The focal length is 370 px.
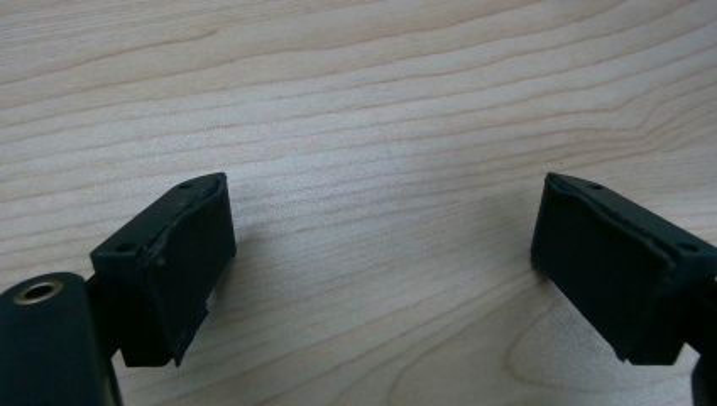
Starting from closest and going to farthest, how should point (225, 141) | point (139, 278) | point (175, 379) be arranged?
point (139, 278) → point (175, 379) → point (225, 141)

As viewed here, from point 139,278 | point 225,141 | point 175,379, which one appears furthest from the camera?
point 225,141

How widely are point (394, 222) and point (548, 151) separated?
65mm

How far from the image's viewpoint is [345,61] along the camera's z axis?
14.7 centimetres

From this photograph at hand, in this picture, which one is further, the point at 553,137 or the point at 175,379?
the point at 553,137

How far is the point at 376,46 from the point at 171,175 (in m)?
0.094

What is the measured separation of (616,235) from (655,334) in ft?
0.065

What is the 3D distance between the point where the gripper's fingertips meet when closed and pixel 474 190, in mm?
41

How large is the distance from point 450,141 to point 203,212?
0.305ft

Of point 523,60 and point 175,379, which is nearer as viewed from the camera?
point 175,379

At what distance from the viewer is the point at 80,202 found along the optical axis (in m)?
0.127

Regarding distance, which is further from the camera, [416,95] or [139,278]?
[416,95]

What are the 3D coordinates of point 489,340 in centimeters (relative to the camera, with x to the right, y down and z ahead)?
(4.4, 4.7, 12.4)

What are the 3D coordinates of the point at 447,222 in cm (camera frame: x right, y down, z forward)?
(3.2, 0.7, 13.2)

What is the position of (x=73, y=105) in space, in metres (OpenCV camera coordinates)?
(-0.107, -0.037, 0.136)

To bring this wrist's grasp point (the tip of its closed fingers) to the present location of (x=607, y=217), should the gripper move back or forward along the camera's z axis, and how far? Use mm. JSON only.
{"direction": "back", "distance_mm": 33}

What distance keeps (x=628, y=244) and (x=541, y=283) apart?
0.060m

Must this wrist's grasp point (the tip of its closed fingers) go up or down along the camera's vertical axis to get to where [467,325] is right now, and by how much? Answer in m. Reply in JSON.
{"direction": "down", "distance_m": 0.040}

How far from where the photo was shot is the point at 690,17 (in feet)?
0.513

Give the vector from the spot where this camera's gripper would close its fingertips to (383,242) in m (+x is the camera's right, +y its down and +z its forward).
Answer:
(-0.001, 0.012, 0.018)

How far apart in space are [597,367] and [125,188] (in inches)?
6.88

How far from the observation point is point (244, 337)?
0.392 ft

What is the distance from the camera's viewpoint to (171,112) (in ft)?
0.452

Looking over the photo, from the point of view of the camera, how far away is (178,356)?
0.075m

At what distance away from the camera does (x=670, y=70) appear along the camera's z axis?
0.487ft

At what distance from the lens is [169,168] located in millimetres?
132

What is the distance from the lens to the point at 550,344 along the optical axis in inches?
4.90
